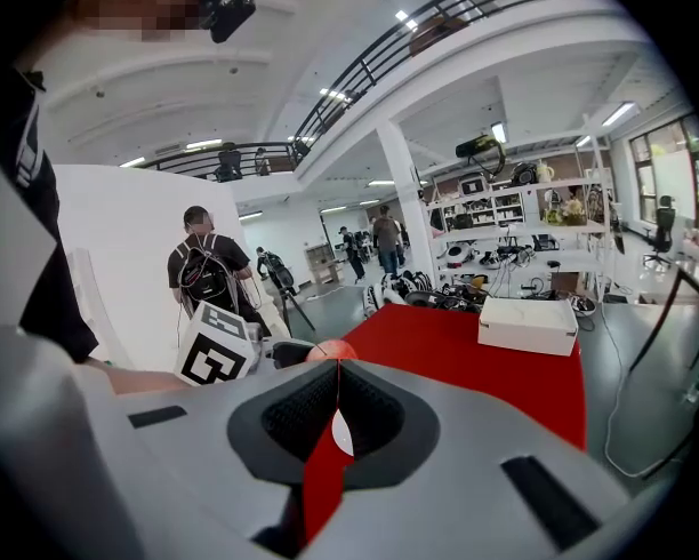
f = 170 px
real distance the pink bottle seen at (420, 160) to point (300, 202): Can't see any pink bottle.
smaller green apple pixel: No smaller green apple in this image.
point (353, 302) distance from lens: 10.2 ft.
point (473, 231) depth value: 6.0 ft.
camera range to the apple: 0.8 ft.
